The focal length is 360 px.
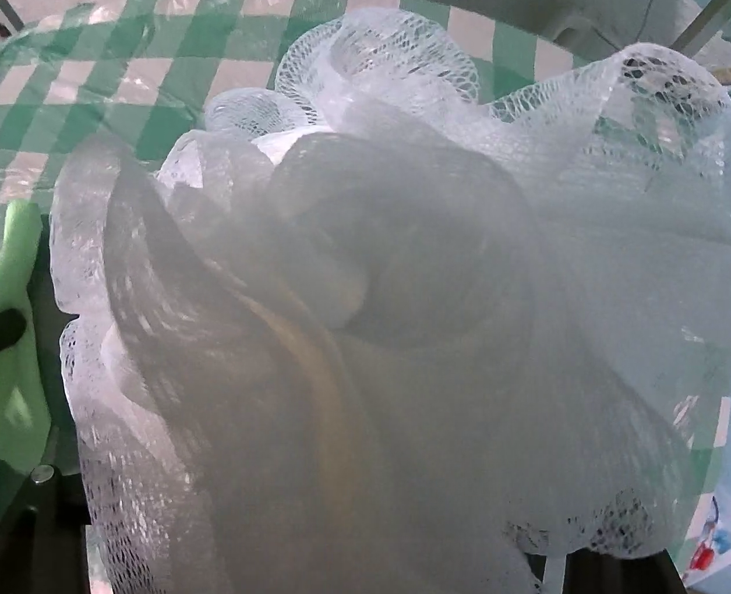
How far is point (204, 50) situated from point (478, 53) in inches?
6.29

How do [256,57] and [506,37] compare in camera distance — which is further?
[506,37]

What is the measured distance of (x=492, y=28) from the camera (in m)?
0.184

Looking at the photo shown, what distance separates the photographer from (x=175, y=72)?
0.456ft

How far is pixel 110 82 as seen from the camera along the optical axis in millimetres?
127

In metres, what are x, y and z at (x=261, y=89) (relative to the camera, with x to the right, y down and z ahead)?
(-0.047, -0.099, 0.145)

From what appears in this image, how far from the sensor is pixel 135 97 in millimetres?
131

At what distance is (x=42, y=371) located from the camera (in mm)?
102

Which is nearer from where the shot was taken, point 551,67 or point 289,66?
point 289,66

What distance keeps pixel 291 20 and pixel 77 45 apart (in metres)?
0.131

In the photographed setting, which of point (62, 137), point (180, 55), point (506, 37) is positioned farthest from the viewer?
point (506, 37)

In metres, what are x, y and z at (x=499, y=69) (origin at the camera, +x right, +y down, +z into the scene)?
(0.087, -0.140, 0.180)

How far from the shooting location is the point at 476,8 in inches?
7.09

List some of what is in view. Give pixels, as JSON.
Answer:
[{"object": "small printed packet", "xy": [721, 542]}, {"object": "pouf", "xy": [401, 326]}]

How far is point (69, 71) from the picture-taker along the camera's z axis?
0.382 ft

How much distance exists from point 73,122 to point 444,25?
219mm

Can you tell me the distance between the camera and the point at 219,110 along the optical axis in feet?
0.459

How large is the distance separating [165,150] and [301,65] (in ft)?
0.254
